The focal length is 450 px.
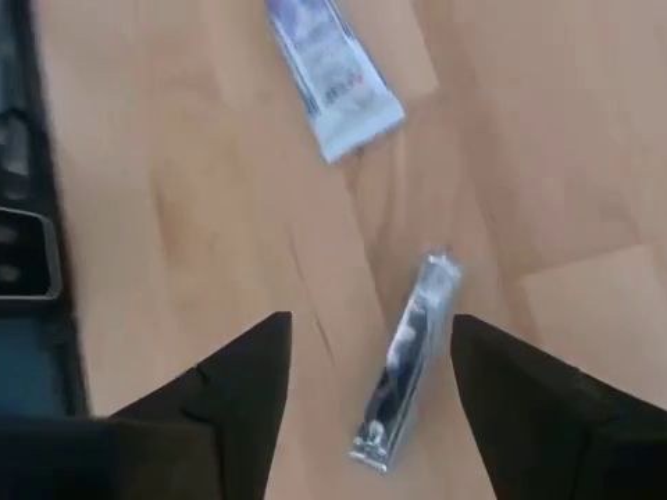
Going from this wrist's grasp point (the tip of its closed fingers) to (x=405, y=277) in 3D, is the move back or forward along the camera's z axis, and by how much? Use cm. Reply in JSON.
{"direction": "forward", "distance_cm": 6.3}

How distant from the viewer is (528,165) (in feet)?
0.534

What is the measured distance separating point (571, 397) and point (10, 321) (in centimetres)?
26.1

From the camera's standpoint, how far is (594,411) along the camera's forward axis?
61 mm

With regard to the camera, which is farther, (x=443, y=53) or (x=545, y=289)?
(x=443, y=53)

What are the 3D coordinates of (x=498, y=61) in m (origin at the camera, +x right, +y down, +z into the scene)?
(0.062, -0.071, 0.170)

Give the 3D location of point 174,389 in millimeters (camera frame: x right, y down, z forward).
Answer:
(-24, 21, 67)

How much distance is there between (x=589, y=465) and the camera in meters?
0.058

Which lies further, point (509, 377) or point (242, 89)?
point (242, 89)

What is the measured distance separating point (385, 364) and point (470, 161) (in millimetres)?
82

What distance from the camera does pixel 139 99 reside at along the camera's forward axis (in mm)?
223

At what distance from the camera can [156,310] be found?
20.6 cm

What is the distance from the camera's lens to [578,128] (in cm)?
15.9

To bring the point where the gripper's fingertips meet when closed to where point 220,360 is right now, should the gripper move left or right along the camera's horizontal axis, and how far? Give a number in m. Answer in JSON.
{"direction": "left", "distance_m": 0.031}

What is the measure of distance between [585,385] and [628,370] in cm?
9.8

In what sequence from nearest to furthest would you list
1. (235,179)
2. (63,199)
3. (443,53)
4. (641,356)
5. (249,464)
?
(249,464) < (641,356) < (443,53) < (235,179) < (63,199)

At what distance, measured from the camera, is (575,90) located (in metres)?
0.160

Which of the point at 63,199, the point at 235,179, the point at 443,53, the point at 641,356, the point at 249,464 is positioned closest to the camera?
the point at 249,464

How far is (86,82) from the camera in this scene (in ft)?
0.773

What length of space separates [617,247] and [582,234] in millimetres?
12

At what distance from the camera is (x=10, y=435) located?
0.034m

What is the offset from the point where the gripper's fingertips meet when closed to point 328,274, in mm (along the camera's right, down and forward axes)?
(-13, -10, 73)

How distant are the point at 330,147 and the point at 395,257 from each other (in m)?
0.052

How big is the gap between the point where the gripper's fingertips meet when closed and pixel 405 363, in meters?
0.062

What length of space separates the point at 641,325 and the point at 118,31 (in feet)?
0.874

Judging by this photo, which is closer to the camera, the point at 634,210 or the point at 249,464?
the point at 249,464

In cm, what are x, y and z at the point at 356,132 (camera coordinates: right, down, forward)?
(0.9, -4.7, 18.1)
